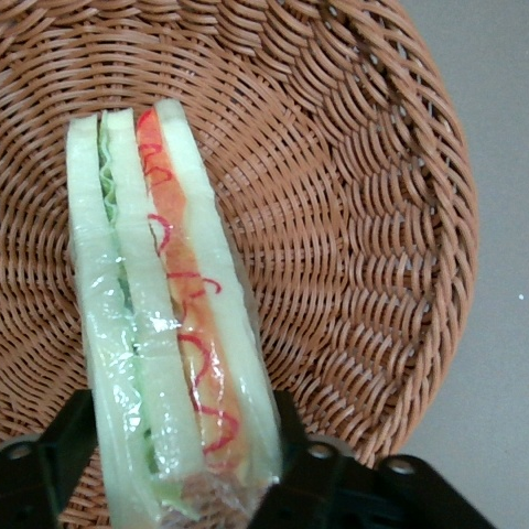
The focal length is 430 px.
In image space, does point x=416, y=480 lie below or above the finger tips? below
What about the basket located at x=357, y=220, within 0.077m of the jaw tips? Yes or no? no
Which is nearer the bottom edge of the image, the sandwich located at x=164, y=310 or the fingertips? the fingertips
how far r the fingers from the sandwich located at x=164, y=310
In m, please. 0.045m
